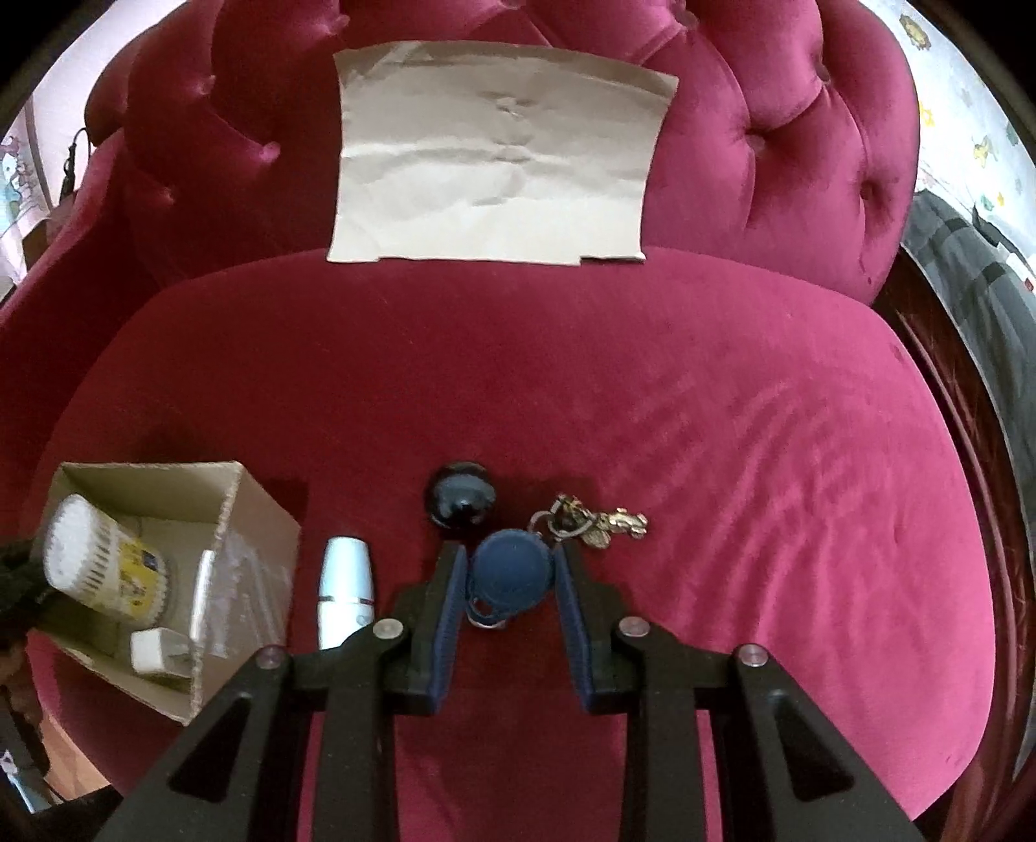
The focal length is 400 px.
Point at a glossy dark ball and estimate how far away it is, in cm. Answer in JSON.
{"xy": [458, 495], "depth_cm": 17.2}
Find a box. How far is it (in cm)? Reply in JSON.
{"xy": [228, 542], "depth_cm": 13.0}
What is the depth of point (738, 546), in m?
0.194
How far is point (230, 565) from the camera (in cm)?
12.9
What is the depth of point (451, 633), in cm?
8.5
